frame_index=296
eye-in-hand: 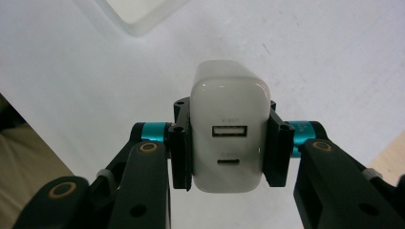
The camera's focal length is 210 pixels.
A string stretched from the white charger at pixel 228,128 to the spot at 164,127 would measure 2.9 centimeters.
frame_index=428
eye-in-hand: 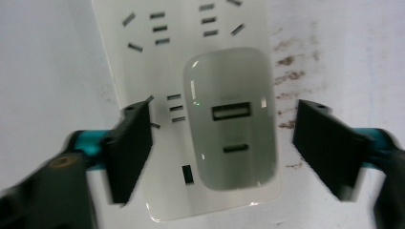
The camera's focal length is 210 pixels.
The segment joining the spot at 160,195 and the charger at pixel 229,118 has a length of 6.2 centimeters.
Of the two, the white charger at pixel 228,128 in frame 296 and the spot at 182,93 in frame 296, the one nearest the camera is the white charger at pixel 228,128 in frame 296.
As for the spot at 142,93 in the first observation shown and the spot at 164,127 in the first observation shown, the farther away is the spot at 142,93 in the first observation shown.
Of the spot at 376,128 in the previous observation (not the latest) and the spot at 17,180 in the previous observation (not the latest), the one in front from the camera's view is the spot at 376,128 in the previous observation (not the latest).
